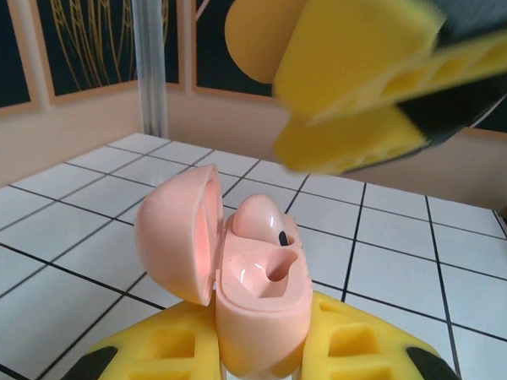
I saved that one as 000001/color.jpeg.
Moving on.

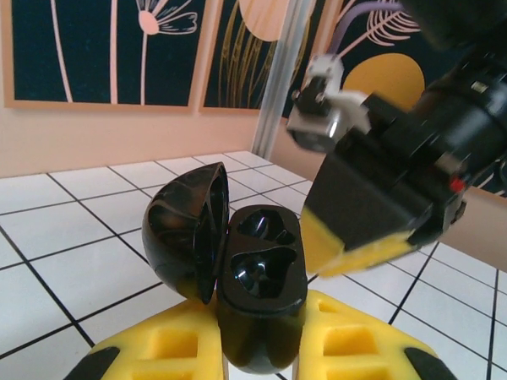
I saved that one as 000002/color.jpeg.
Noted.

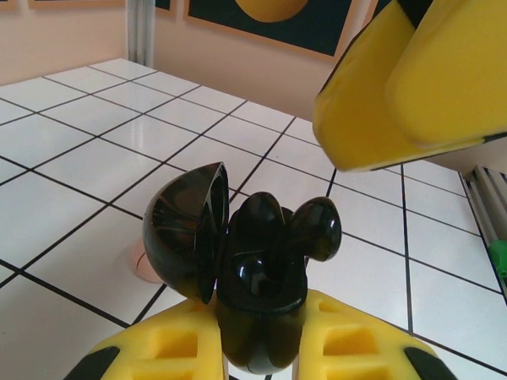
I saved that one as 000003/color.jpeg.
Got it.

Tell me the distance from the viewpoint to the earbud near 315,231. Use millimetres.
77
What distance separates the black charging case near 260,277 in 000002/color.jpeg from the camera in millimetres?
80
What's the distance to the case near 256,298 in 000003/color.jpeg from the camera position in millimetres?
68
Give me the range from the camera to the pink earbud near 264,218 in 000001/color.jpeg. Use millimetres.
84
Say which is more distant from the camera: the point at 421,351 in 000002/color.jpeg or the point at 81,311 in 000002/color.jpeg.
point at 81,311 in 000002/color.jpeg
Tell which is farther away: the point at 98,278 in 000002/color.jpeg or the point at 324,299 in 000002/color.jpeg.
point at 98,278 in 000002/color.jpeg
